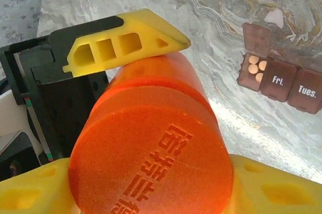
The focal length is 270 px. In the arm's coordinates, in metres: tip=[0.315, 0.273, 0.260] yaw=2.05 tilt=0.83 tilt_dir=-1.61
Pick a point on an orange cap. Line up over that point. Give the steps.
Orange cap: pixel (149, 162)
Spot straight below the gripper: (150, 171)
Offset right in the image ≈ 0.011 m
Offset up in the image ≈ 0.010 m
Image right, in the arm's axes = (cos(yaw), sin(yaw)) = (cos(2.05), sin(2.05)) = (-0.461, 0.887)
Image up, in the arm's axes = (-sin(yaw), cos(yaw)) = (-0.887, -0.461)
Move = offset right × image right + offset up × image up = 0.011 × (-0.461, 0.887) + 0.010 × (-0.887, -0.461) = (-0.014, 0.005) m
New position = tip + move = (0.315, 0.273) + (-0.014, 0.005) = (0.301, 0.278) m
Distance to move = √((-0.014)² + 0.005²) = 0.015 m
Lined up already (within 0.02 m)? 0.015 < 0.02, so yes
